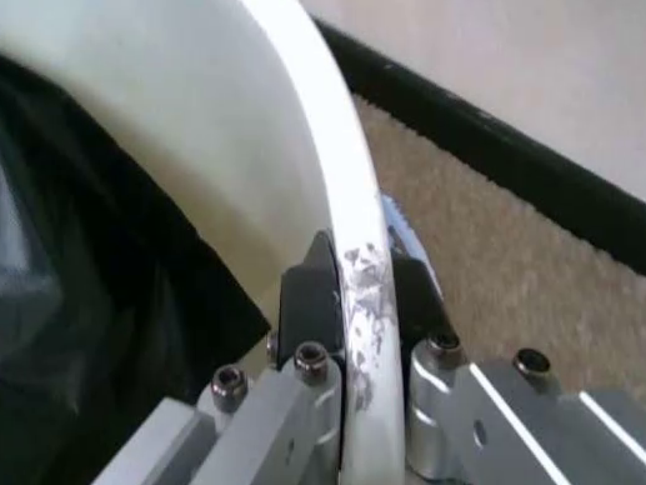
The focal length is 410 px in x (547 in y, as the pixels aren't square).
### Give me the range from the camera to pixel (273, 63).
Roughly 12.6 centimetres.

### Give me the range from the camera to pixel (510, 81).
Roughly 31.3 centimetres.

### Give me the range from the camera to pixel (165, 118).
Roughly 17.9 centimetres.

